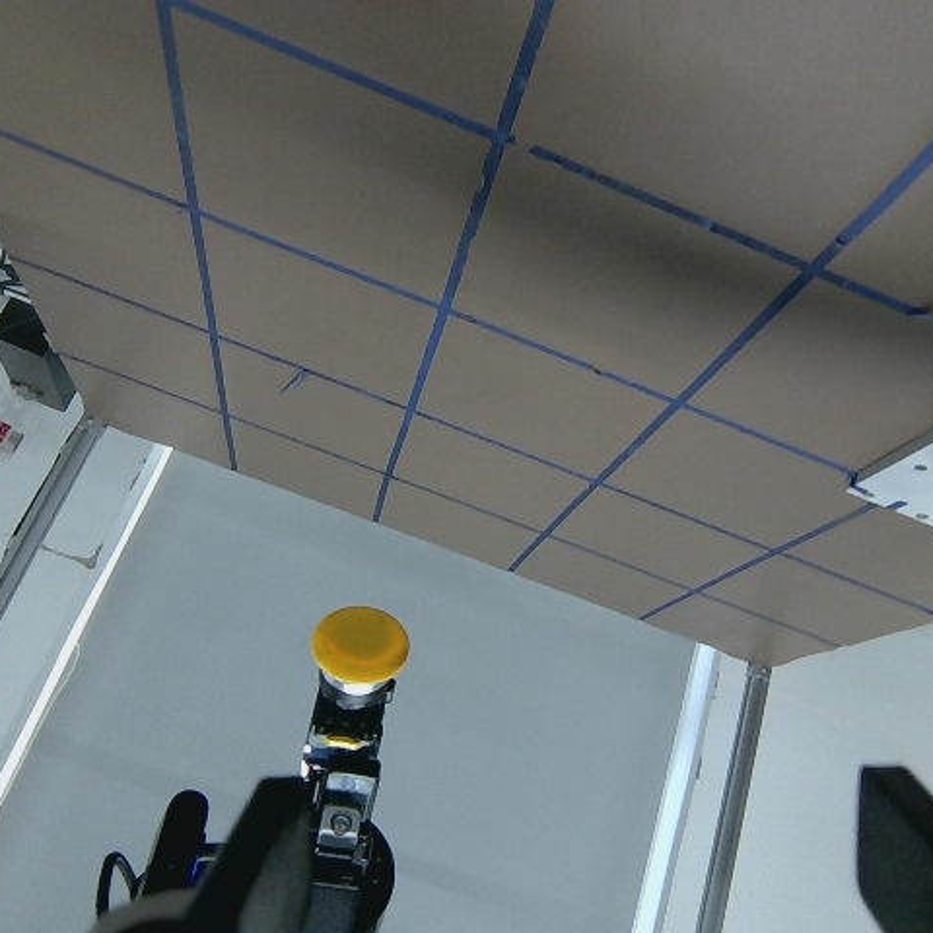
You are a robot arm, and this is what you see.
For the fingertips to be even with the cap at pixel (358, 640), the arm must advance 25.4 cm.
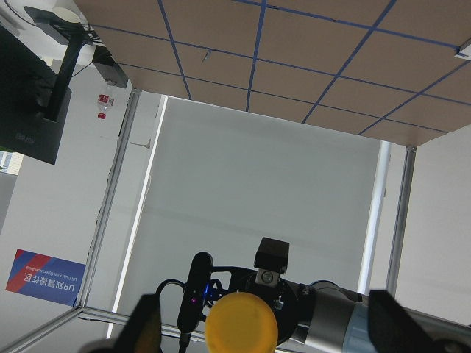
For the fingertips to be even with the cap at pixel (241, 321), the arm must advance 3.2 cm.
